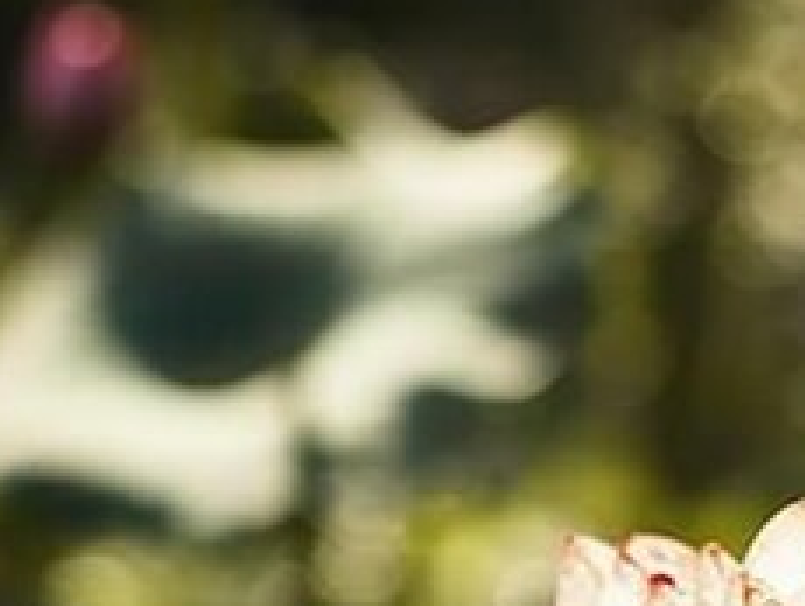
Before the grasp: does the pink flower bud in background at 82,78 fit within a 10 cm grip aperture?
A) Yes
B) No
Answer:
A
